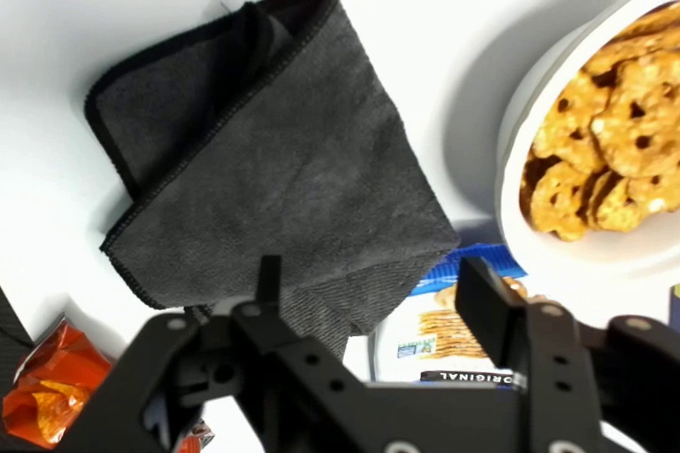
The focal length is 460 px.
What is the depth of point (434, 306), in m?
0.270
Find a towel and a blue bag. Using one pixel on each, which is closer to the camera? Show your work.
Towel: at (280, 182), depth ≈ 22.9 cm
Blue bag: at (437, 324), depth ≈ 27.5 cm
Compare the depths: 22.9 < 27.5
Answer: towel
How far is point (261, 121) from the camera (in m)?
0.212
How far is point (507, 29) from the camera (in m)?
0.223
